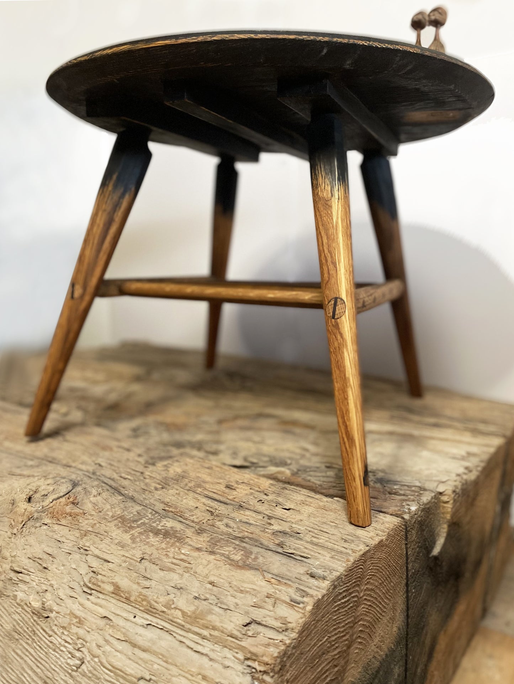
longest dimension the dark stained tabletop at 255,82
About 50.0 cm, I think.
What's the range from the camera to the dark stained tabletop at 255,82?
I'd estimate 79.8 cm.
